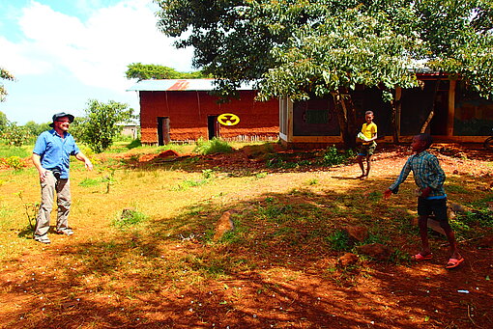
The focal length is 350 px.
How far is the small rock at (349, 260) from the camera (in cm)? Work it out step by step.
Edges: (337, 260), (358, 260)
True size ≈ 23.6 cm
Apparent size = 358 - 337 = 21 px
Distance = focal length × true size / apparent size = 350 × 23.6 / 21 = 393.3 cm
